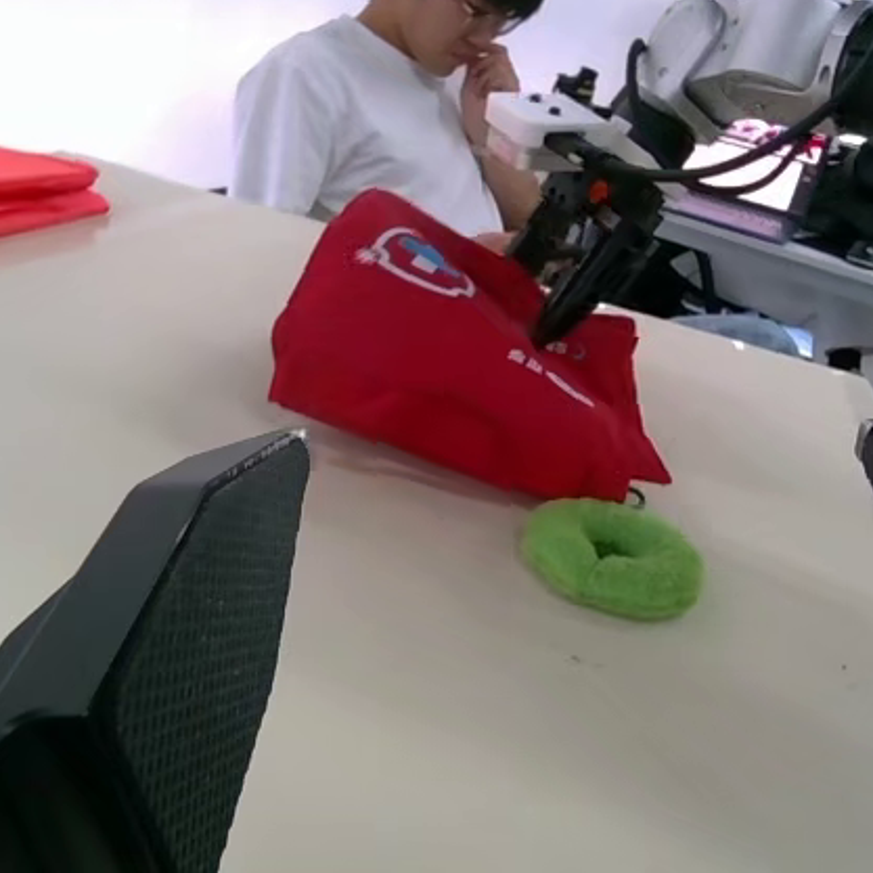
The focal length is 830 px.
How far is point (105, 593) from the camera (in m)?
0.064
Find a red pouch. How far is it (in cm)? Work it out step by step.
Position in the image: (400, 333)
Endpoints: (299, 282), (650, 442)
Size in pixels = √((650 − 299)² + (442 − 282)²) = 386 px
Actual size ≈ 18.1 cm
Depth = focal length × actual size ÷ size in pixels = 830 × 18.1 ÷ 386 = 38.9 cm
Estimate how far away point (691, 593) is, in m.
0.331
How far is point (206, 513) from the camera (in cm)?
7.3
